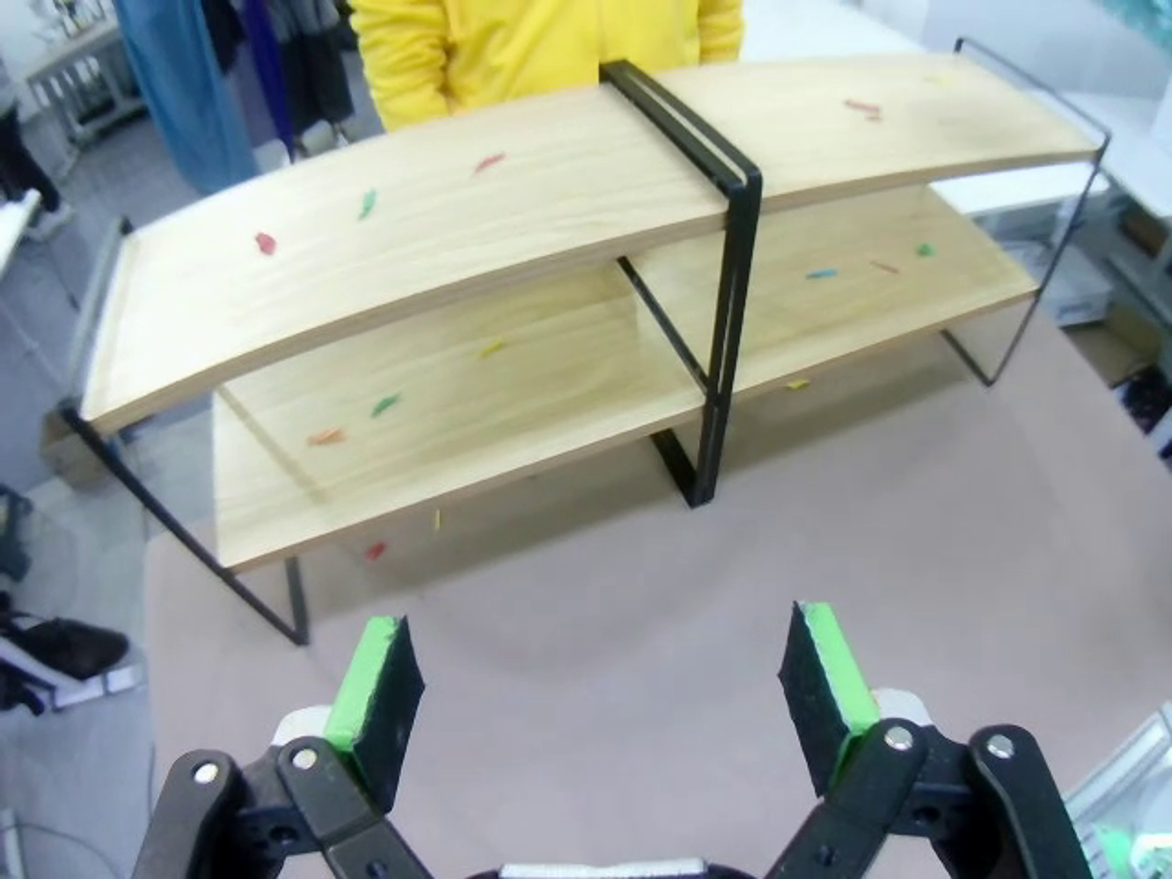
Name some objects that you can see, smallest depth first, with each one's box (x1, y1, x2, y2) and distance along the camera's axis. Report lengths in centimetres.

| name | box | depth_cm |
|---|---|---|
| cardboard box | [1066, 304, 1161, 388] | 170.3 |
| cardboard box | [38, 412, 106, 491] | 174.6 |

